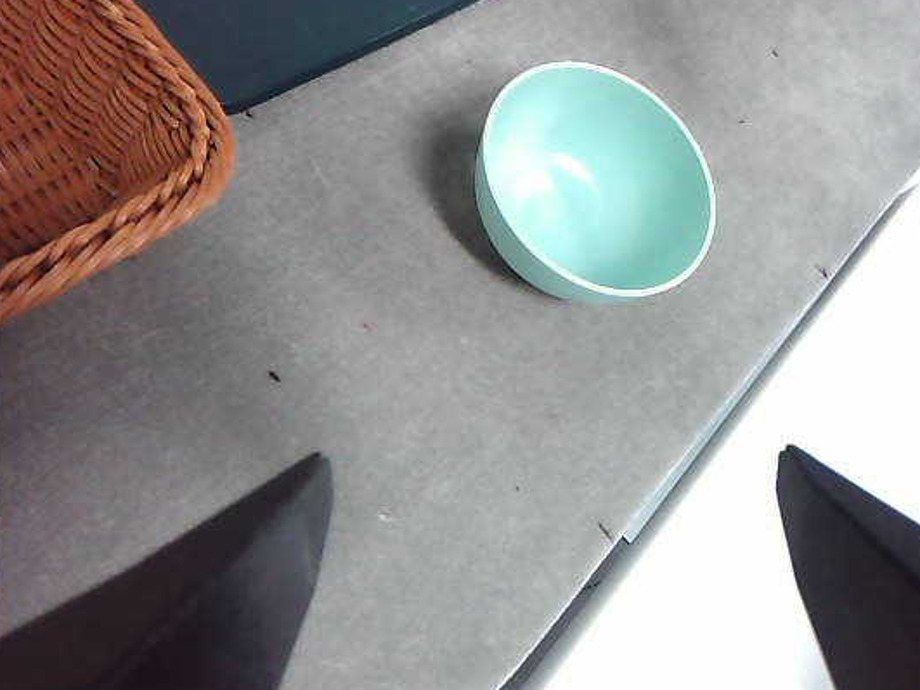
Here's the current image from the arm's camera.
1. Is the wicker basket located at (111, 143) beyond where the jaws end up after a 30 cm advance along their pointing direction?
No
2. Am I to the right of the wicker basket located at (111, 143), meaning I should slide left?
Yes
